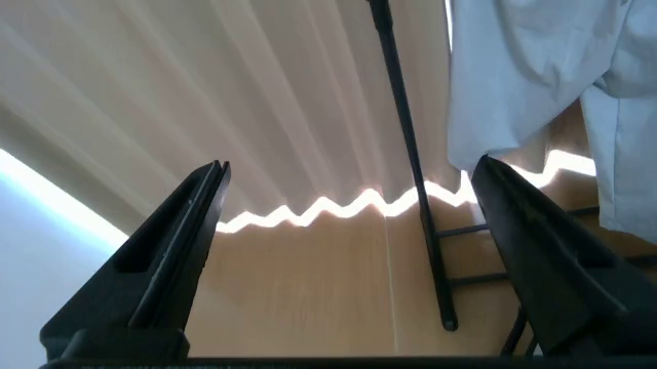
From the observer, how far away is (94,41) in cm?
78.2

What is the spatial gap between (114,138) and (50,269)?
0.514 meters

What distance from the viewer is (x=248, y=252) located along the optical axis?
1.291 m

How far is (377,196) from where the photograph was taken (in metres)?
1.186

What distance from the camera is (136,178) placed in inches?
46.76

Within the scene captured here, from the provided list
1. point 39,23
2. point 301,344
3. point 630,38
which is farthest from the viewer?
point 301,344

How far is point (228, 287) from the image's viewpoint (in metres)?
1.227

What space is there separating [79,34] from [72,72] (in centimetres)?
13.0

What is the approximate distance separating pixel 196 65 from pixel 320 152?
0.417 meters

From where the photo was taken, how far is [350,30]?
72.2 centimetres

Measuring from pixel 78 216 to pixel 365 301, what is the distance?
1.088 metres

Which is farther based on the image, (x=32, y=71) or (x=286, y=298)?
(x=286, y=298)

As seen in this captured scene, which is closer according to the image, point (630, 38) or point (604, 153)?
point (630, 38)

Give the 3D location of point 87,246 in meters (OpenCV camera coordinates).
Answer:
(-0.901, 0.236, 1.246)

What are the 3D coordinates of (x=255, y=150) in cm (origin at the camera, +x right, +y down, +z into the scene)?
(-22.4, -10.6, 104.4)

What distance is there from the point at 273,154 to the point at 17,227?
84.6 centimetres

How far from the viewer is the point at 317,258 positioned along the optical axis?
117.1 centimetres

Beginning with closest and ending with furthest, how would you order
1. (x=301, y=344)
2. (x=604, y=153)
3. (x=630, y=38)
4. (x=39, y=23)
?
(x=630, y=38)
(x=604, y=153)
(x=39, y=23)
(x=301, y=344)

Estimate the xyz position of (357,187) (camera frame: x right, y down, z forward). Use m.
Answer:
(0.105, 0.010, 1.159)

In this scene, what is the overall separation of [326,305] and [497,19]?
87.8cm

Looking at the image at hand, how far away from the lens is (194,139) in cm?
102.2

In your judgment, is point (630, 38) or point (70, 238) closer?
point (630, 38)

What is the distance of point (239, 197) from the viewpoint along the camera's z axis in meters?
1.248
